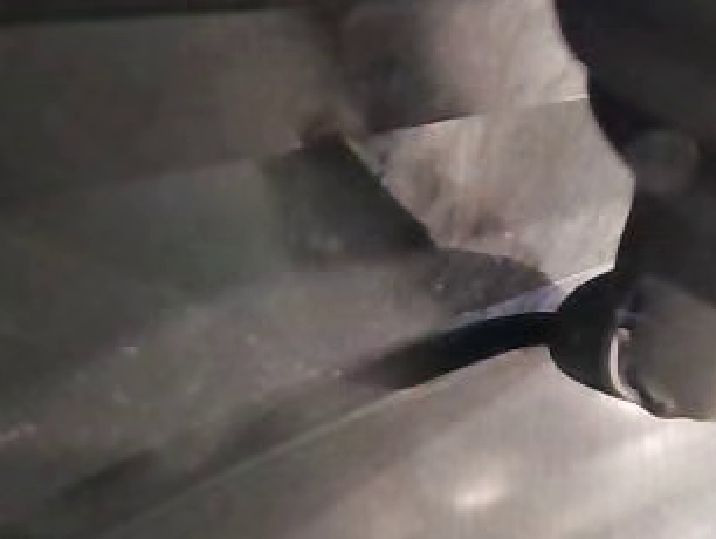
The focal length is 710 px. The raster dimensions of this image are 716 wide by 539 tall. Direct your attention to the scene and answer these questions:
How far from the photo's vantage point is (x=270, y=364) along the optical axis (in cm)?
9.3

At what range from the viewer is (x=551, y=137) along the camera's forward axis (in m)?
0.101

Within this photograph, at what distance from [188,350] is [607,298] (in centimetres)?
5.3

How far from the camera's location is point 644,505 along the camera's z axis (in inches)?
5.10

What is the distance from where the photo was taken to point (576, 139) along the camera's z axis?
0.103 m

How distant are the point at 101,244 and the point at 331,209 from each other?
2.8 centimetres

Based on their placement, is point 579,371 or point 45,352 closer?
point 45,352

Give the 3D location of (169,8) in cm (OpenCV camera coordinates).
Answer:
(-1.9, -2.6, 7.0)

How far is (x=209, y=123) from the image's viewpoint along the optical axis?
3.08 inches

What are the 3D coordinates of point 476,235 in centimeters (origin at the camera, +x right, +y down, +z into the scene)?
(1.7, -0.5, 10.3)

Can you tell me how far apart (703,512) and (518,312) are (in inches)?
2.52

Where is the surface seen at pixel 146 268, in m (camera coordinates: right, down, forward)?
(-0.025, 0.000, 0.083)

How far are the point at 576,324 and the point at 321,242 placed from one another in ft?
0.121

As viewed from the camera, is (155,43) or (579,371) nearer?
(155,43)

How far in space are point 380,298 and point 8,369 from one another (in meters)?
0.047

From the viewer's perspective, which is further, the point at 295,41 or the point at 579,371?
the point at 579,371

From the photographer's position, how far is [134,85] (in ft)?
0.239

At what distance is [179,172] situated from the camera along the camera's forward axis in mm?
80

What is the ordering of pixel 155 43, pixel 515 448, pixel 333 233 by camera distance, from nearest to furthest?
pixel 155 43 < pixel 333 233 < pixel 515 448

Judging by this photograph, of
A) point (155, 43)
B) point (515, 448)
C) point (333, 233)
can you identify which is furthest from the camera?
point (515, 448)

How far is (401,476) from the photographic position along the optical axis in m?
0.105

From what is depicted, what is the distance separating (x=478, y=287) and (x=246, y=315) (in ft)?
0.118

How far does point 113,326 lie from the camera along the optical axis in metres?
0.082
